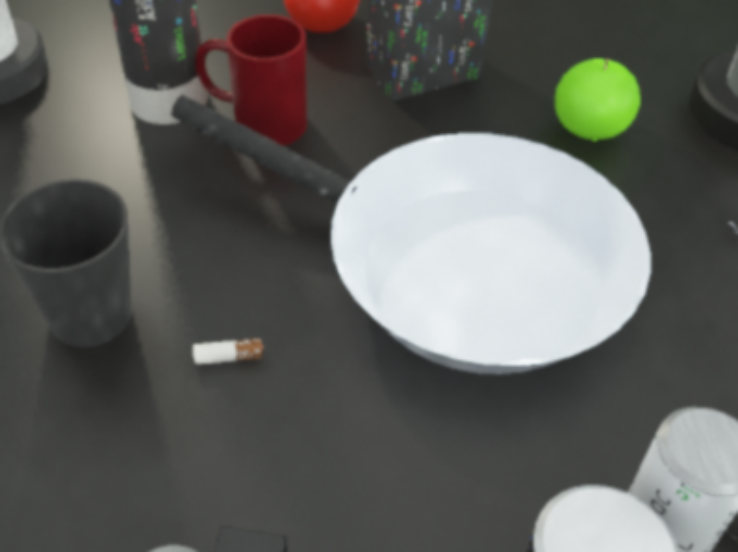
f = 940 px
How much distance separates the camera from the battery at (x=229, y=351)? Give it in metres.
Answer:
0.686 metres
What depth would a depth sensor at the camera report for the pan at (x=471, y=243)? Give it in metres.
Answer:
0.776 metres
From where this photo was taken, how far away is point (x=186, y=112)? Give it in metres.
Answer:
0.776 metres
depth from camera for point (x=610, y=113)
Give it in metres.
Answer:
0.826 metres
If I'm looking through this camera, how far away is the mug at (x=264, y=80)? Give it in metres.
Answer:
0.795 metres
